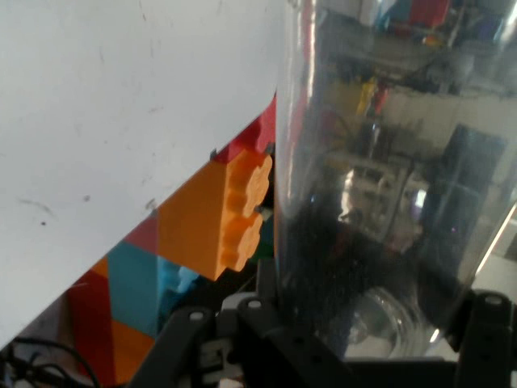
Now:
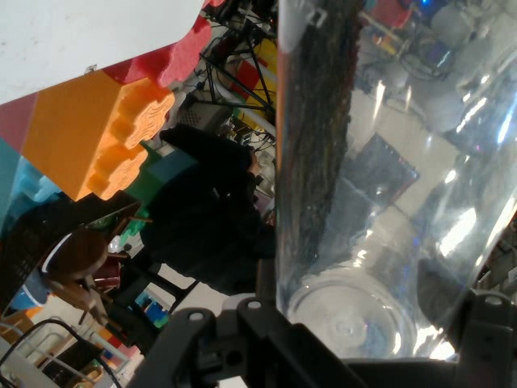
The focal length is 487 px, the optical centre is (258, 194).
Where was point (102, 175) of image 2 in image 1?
[230, 249]
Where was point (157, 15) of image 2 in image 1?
[249, 91]
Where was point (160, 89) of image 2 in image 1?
[259, 155]
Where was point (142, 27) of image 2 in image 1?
[240, 105]
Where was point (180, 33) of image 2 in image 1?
[268, 99]
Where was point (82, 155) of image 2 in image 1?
[210, 237]
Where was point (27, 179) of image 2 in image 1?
[168, 275]
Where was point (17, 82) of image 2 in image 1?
[168, 183]
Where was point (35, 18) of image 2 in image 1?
[170, 128]
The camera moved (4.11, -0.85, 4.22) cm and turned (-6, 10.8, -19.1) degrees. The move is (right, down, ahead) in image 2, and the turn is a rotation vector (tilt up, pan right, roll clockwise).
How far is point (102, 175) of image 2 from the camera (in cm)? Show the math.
Same point in image 1: (230, 249)
Lens distortion: small
Without the rotation = (230, 249) rotated by (6, -10.8, 19.1) degrees = (129, 172)
Shift in x = 129 - 102 = 27 px
Pixels from centre = 129 - 258 = -129 px
Depth = (focal length · move right - pixels from centre · move ahead) / shift = (487 · 4.11 - (-129) · 4.22) / 27 = (2001.57 - (-544.38)) / 27 = 2545.95 / 27 = 94.3 cm
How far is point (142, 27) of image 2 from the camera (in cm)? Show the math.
Same point in image 1: (240, 105)
Lens distortion: small
Without the rotation = (240, 105) rotated by (6, -10.8, 19.1) degrees = (187, 33)
Shift in x = 187 - 142 = 45 px
Pixels from centre = 187 - 258 = -71 px
Depth = (focal length · move right - pixels from centre · move ahead) / shift = (487 · 4.11 - (-71) · 4.22) / 45 = (2001.57 - (-299.62)) / 45 = 2301.19 / 45 = 51.1 cm
